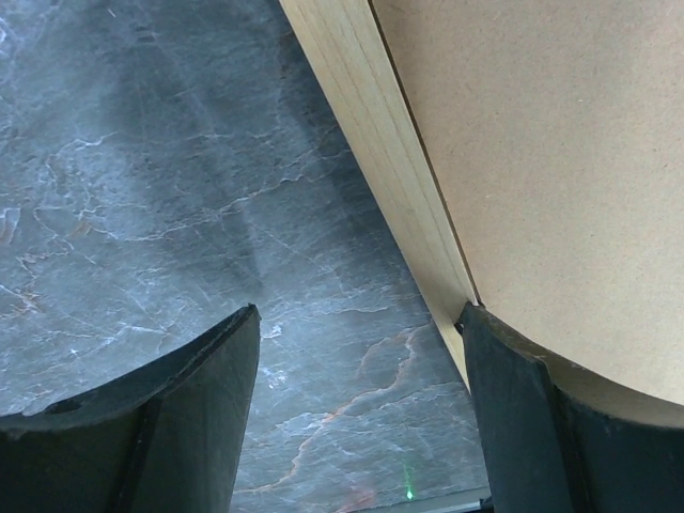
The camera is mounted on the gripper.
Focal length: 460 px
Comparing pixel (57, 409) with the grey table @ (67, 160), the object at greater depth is the grey table @ (67, 160).
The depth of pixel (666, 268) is fifteen centimetres.
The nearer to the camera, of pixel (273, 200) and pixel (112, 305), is pixel (273, 200).
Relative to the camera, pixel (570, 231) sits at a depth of fourteen centimetres.
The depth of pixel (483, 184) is thirteen centimetres.
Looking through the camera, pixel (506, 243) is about fourteen centimetres away.
